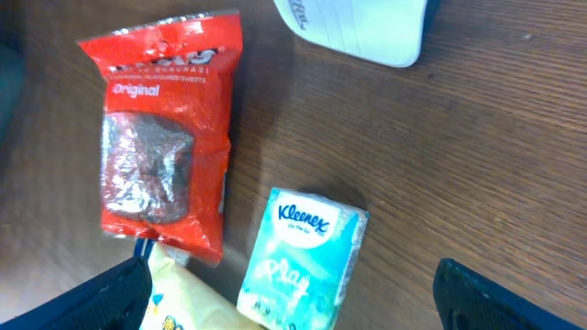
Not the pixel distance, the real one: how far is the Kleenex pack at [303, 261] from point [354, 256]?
Around 1.1 in.
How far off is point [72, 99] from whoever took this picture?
It's roughly 12.6 in from the lens.
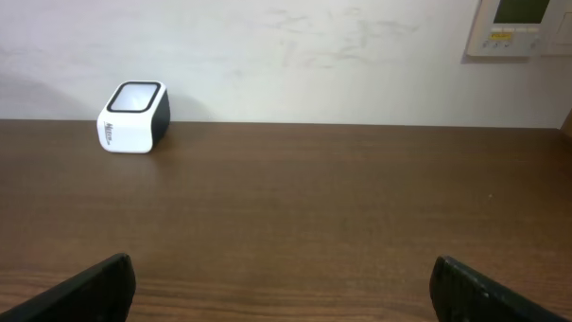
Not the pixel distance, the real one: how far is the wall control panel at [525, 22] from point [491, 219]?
Around 15.5 in.
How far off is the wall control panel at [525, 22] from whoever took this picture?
It's roughly 21.4 in from the lens.
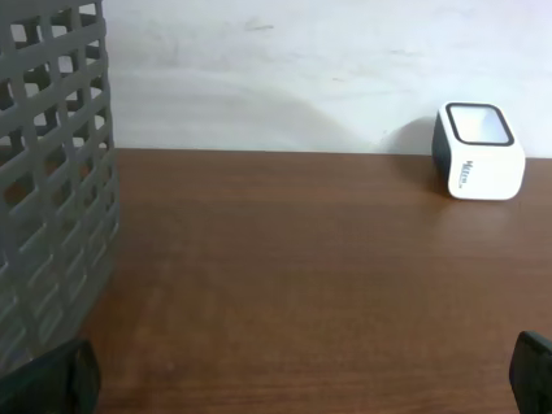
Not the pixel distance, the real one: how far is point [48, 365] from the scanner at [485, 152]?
Around 19.6 in.
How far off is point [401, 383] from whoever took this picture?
It's roughly 11.1 in from the lens.
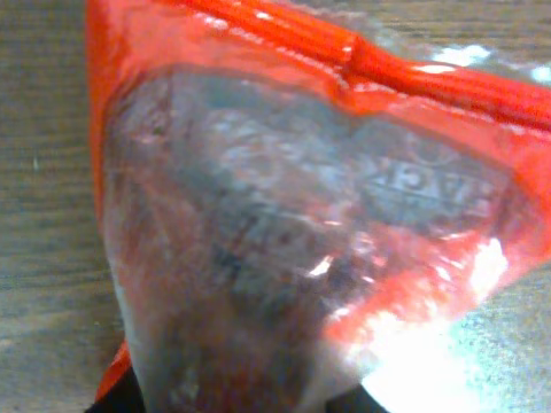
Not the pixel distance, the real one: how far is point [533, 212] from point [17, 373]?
Around 6.5 in.
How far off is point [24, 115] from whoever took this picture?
It's roughly 3.5 in from the lens.
